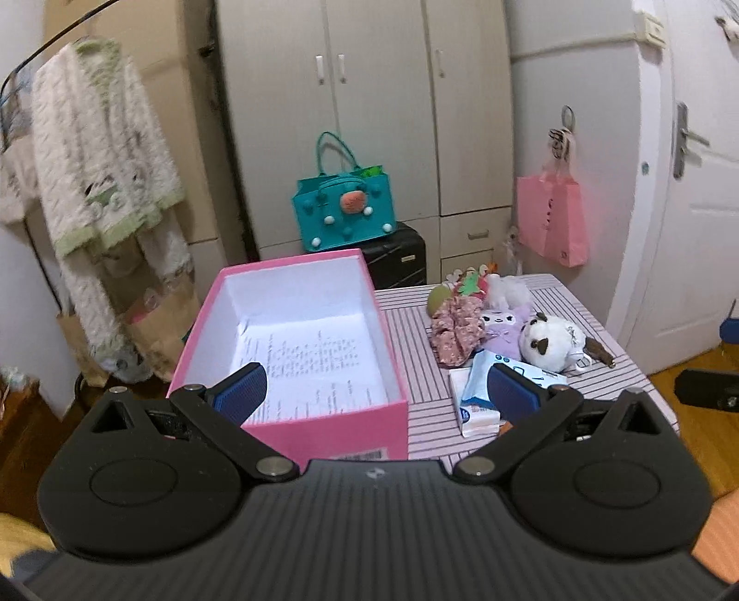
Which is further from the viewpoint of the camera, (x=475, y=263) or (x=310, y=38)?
(x=475, y=263)

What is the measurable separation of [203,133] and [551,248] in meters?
1.28

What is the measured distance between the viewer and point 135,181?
0.83 metres

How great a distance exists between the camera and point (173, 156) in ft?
3.38

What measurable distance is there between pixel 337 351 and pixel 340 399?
0.275 ft

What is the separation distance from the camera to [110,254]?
1.07m

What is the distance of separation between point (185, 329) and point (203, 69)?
3.263ft

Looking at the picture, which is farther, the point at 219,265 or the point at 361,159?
the point at 219,265

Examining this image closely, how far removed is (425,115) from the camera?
1.09m

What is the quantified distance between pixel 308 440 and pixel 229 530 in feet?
0.71

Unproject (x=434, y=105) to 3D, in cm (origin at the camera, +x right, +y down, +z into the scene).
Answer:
(21.7, -63.0, 107.5)

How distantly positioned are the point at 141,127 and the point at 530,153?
53.64 inches

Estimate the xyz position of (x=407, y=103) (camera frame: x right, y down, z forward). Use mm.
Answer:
(119, -619, 1053)

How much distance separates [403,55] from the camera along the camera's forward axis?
0.97 m

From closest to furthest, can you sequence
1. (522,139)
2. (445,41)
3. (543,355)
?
(543,355) < (445,41) < (522,139)

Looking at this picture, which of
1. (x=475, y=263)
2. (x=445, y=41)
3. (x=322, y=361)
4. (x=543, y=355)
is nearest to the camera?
(x=543, y=355)

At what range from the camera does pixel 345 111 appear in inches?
40.22

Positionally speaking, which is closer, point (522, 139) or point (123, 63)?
point (123, 63)

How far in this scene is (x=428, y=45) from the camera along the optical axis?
0.96 metres

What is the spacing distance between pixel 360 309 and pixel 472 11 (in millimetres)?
1169

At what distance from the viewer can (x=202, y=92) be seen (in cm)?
104.1

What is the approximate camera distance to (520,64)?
1.03 m

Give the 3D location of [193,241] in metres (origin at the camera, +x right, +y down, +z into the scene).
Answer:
(-0.697, -0.174, 1.210)
